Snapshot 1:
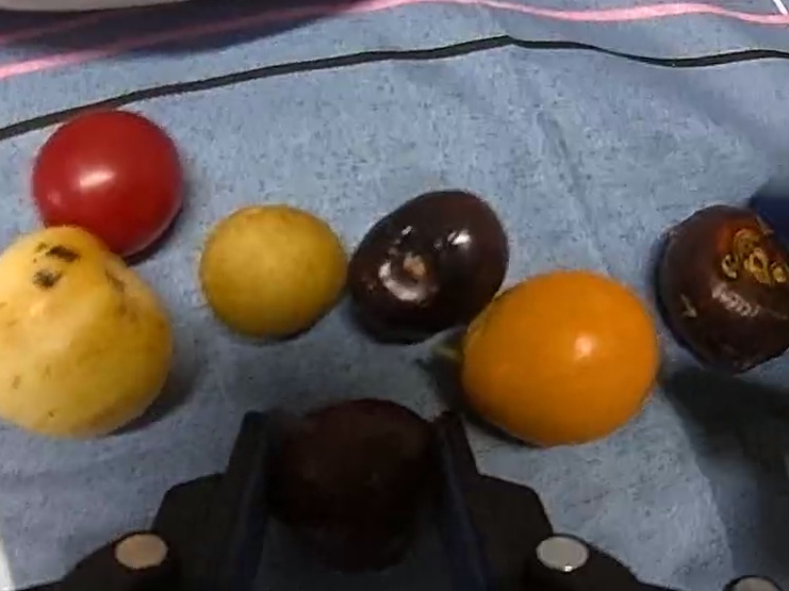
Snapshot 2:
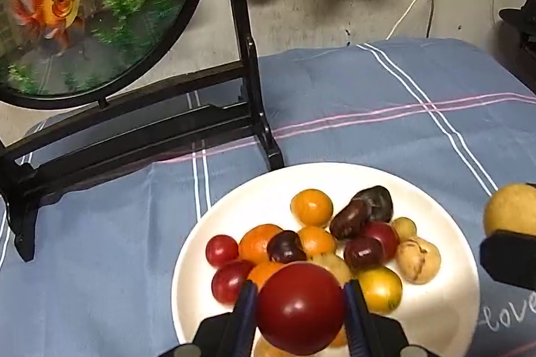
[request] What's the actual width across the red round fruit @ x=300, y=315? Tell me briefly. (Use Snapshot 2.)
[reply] Something like 2.9 cm.
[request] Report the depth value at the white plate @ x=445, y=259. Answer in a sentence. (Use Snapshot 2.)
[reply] It's about 28.6 cm away.
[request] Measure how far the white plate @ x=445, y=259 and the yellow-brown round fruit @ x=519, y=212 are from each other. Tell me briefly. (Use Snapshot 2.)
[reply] Roughly 21.0 cm.
